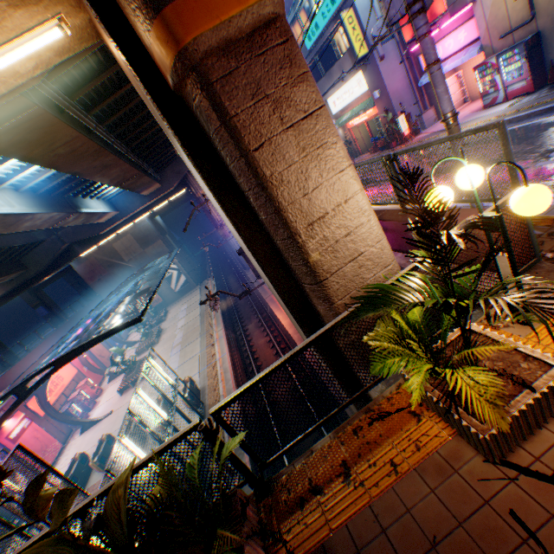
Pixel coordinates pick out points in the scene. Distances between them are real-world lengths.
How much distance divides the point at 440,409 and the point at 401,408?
42 cm

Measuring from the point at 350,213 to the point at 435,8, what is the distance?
694 inches

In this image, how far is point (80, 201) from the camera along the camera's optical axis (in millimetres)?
21906

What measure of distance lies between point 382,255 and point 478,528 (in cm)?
303

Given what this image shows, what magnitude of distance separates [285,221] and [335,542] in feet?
11.3

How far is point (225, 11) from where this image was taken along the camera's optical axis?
287 centimetres

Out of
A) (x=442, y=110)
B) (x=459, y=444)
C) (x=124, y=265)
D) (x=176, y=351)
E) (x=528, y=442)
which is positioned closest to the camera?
(x=528, y=442)

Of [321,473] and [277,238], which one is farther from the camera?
[277,238]

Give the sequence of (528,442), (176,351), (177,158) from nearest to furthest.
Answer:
1. (528,442)
2. (176,351)
3. (177,158)

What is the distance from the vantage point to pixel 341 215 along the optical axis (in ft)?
12.6

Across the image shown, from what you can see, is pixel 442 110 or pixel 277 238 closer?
pixel 277 238

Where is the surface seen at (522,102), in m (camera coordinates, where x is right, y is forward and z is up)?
(10.49, 11.84, 7.46)

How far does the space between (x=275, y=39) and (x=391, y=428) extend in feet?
15.3

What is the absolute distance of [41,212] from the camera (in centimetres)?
1566

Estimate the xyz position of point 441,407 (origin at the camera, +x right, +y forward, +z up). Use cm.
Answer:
(161, 271, -127)

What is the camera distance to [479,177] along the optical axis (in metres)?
3.04

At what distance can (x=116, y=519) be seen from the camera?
91.7 inches

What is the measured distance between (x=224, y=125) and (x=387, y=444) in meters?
4.10

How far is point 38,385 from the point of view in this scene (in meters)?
14.1

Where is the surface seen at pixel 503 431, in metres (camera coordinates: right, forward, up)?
(1.90, 2.32, -1.30)

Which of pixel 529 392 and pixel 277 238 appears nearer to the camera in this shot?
pixel 529 392

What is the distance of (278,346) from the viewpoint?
19.7 meters

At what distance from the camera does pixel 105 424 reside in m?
21.5
